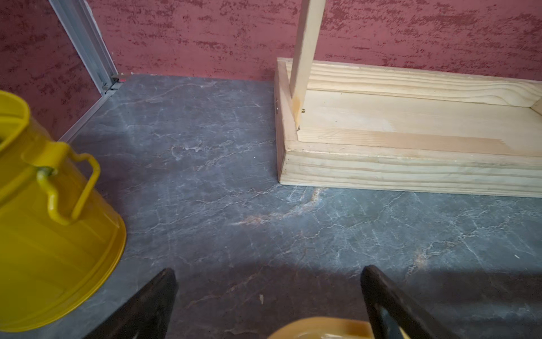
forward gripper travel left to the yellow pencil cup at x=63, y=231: 24 mm
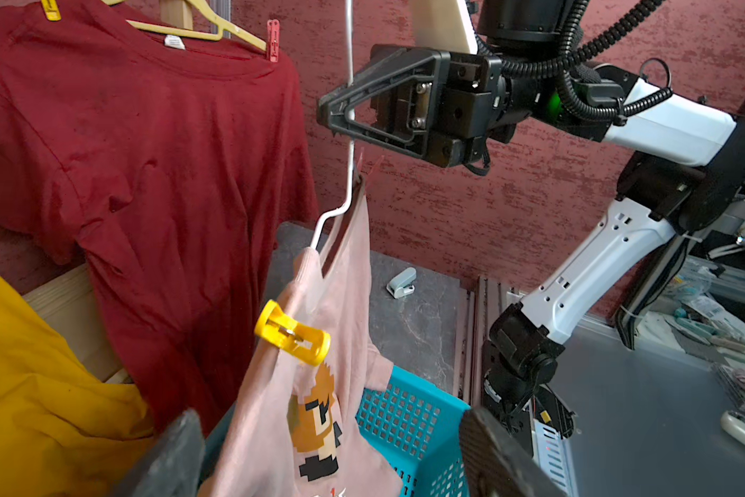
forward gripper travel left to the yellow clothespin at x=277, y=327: 53 mm
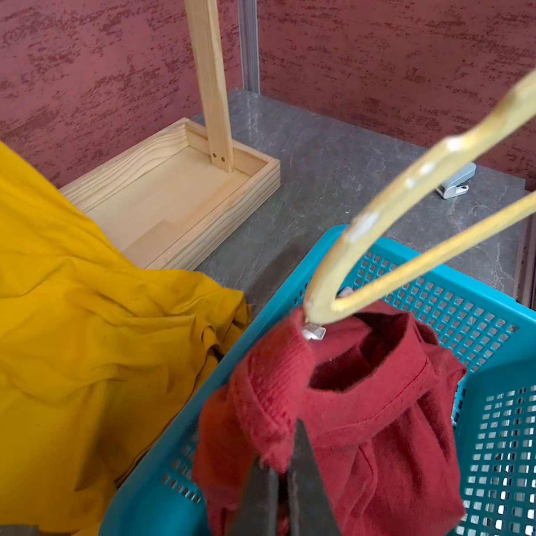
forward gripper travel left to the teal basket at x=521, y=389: 151 mm
